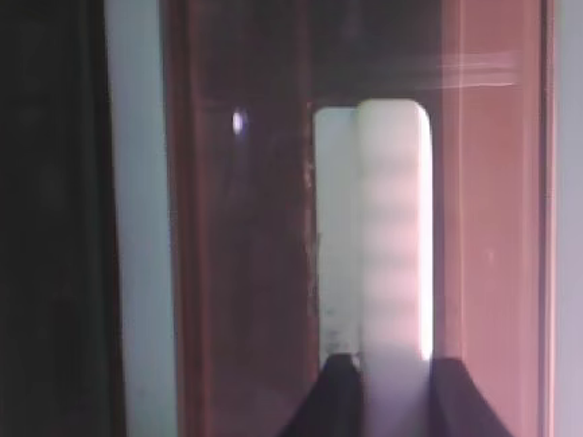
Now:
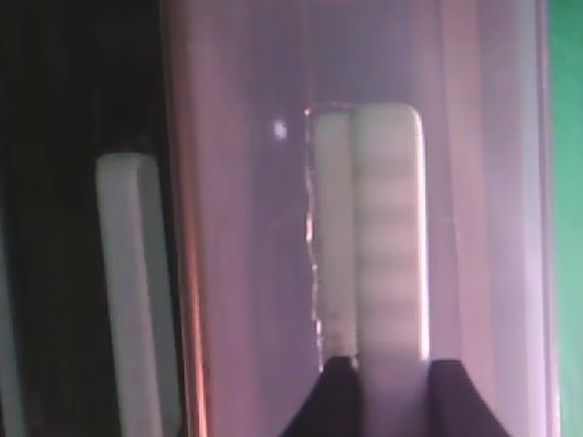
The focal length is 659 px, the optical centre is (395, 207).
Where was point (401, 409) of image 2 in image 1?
moved
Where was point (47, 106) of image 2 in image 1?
out of view
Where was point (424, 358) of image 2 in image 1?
moved
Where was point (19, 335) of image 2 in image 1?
out of view
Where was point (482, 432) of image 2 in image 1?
on the gripper
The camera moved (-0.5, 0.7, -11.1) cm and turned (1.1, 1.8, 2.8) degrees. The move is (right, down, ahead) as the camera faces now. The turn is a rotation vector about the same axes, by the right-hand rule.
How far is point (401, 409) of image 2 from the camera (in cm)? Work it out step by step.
In image 1: it moved, so can't triangulate
Depth ≈ 10.4 cm
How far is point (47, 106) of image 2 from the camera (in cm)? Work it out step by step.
In image 1: out of view, so can't triangulate
Depth ≈ 22.2 cm
